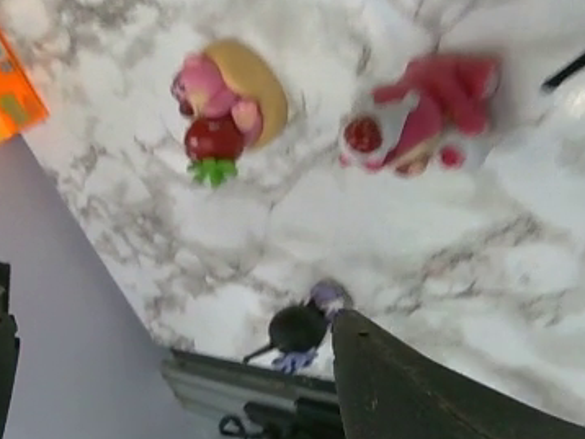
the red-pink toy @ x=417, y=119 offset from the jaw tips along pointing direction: 9 cm
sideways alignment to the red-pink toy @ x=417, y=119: right 8 cm
